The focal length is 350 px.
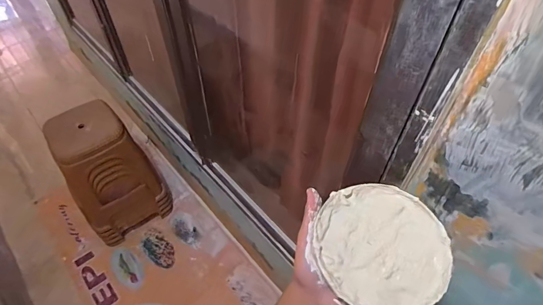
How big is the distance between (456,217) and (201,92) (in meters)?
0.817

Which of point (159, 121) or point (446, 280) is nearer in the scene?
point (446, 280)

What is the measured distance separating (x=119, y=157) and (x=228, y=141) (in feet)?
1.609

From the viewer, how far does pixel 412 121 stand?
0.505m

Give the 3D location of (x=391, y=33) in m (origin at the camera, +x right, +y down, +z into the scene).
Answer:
(0.156, -0.156, 0.464)

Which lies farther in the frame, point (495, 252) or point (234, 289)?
point (234, 289)

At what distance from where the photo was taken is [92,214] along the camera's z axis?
4.480 feet

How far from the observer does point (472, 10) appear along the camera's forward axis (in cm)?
37.0

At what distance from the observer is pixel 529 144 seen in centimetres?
39.1

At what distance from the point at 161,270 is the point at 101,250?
290mm

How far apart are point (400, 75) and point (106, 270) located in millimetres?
1498

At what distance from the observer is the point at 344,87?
1022 millimetres

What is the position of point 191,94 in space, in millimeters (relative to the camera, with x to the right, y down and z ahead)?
(-272, -193, 1161)

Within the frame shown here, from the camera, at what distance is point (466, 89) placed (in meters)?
0.416

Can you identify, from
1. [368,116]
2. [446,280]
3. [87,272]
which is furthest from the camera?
[87,272]

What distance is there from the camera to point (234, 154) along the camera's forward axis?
1.686m

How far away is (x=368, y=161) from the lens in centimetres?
63.6

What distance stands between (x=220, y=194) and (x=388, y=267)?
1.179m

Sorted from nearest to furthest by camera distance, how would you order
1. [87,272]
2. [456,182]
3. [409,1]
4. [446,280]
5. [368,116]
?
[446,280]
[409,1]
[456,182]
[368,116]
[87,272]

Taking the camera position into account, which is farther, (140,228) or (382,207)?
(140,228)

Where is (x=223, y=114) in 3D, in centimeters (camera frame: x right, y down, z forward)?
(-20.3, -15.7, 145.1)

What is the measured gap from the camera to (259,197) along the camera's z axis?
6.051 ft

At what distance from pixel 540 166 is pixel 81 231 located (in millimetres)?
1742
